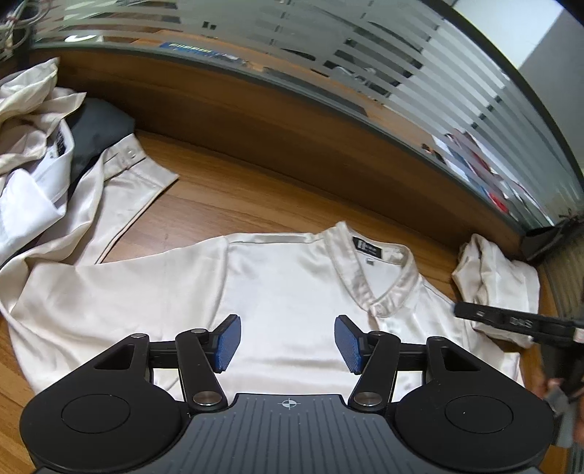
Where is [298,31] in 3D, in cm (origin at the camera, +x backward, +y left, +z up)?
(-25.5, -1.0, 27.1)

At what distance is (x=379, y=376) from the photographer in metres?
0.068

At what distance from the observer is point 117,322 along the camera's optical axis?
0.692 ft

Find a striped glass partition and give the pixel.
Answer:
[402, 73]

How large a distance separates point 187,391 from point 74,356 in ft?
0.697

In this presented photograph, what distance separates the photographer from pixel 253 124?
33.1 centimetres

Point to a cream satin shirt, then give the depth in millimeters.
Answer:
(285, 292), 291 millimeters

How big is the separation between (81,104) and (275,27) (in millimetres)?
275

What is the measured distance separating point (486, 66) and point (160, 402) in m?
0.442

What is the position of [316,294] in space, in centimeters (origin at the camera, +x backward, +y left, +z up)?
(-30.4, -2.8, -4.5)

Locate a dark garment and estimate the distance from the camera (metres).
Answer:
(99, 131), 0.250 metres

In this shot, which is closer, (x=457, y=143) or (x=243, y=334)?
(x=243, y=334)

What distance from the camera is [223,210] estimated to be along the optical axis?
321mm

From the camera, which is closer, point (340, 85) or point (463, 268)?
point (340, 85)

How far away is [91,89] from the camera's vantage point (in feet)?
0.897

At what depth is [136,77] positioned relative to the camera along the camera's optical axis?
0.886 feet

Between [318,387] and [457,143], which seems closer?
[318,387]

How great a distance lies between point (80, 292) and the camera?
0.672 feet

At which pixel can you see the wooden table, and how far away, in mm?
(234, 197), 336 mm

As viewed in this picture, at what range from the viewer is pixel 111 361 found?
2.75 inches

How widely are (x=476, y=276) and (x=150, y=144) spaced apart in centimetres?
55.5

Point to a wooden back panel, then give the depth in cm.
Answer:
(292,120), 32.3 cm
